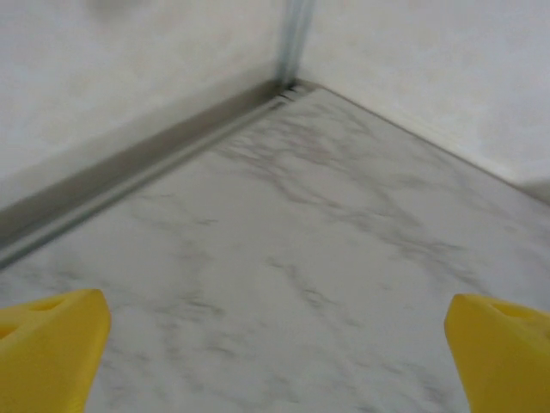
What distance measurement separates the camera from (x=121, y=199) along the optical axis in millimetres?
326

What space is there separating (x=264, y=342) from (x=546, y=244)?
1.178 feet

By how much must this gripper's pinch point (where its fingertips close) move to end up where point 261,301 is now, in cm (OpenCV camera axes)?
(-1.1, 5.0, 18.3)

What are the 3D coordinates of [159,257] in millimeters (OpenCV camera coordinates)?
(-98, 45, 288)

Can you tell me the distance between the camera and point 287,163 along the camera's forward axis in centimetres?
40.6

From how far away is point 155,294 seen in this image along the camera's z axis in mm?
265

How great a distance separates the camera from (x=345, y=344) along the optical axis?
265 mm

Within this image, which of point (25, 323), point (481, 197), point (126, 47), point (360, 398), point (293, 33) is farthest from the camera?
point (293, 33)

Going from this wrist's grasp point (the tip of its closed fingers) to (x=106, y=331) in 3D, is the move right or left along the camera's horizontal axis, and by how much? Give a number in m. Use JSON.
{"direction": "left", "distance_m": 0.048}

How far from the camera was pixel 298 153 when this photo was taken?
0.42 metres

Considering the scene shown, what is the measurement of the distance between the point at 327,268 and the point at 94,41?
0.943 ft

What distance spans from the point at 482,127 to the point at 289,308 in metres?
0.37

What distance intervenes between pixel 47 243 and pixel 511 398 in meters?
0.32

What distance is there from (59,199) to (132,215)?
0.08 meters

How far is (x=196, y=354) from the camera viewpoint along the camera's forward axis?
0.24 metres

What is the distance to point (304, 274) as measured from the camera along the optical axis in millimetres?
303

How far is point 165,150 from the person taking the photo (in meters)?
0.44

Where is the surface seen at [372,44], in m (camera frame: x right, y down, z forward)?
(0.141, -0.230, 0.478)

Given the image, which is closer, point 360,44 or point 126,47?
point 126,47

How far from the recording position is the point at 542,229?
408 millimetres

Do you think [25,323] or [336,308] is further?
[336,308]

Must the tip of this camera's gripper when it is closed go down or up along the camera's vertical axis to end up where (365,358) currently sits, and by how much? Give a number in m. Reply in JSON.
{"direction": "down", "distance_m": 0.090}

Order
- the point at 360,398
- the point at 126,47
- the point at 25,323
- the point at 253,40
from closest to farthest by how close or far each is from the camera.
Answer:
the point at 25,323 → the point at 360,398 → the point at 126,47 → the point at 253,40

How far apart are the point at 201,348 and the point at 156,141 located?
0.908 feet

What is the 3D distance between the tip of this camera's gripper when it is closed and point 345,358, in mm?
193

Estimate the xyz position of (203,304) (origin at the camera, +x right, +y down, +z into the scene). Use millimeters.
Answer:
(-56, 79, 267)

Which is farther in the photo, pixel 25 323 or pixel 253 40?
pixel 253 40
